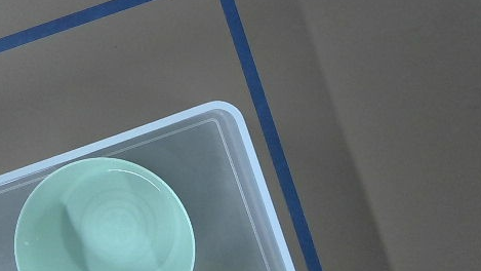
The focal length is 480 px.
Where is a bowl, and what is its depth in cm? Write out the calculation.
Pixel: (105, 245)
Edge pixels: (14, 247), (195, 247)
Apparent span = 195 - 14 = 181 px
Actual span ~ 12.3 cm
Distance = focal length * actual span / apparent span = 480 * 12.3 / 181 = 32.6 cm
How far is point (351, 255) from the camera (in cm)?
34.9
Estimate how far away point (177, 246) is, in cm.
34.7
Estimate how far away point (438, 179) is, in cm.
34.5
